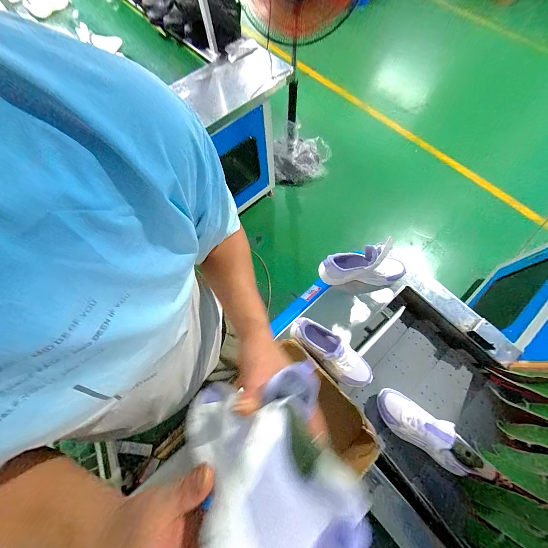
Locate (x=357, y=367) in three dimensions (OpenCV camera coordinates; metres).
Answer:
(0.221, 0.248, 0.648)

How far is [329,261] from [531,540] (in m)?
0.704

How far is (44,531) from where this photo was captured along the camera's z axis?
24.4 cm

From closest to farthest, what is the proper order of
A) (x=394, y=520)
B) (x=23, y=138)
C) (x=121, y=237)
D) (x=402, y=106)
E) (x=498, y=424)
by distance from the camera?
(x=23, y=138) < (x=121, y=237) < (x=394, y=520) < (x=498, y=424) < (x=402, y=106)

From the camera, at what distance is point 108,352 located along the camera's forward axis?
21.4 cm

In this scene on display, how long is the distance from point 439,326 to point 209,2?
162.2cm

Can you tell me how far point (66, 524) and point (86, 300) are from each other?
0.809 feet

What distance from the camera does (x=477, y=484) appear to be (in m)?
0.576

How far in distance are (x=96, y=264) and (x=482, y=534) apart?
2.979ft

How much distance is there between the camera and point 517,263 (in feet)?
3.783

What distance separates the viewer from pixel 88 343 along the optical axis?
186mm

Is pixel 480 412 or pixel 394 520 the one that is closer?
pixel 394 520

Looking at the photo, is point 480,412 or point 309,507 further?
point 480,412

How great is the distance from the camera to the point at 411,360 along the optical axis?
2.486ft

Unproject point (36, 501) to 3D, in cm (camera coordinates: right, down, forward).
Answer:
(-24.8, 23.8, 25.5)

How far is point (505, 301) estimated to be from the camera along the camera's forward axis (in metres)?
1.193

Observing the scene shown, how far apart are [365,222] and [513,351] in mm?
1536

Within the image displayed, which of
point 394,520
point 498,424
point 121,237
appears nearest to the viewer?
point 121,237

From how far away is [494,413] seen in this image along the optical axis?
0.647 m

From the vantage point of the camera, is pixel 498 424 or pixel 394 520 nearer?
pixel 394 520

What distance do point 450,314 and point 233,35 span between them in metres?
1.512

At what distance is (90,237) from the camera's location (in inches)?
6.36

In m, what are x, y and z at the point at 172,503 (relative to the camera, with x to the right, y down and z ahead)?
(-0.091, 0.207, 0.220)
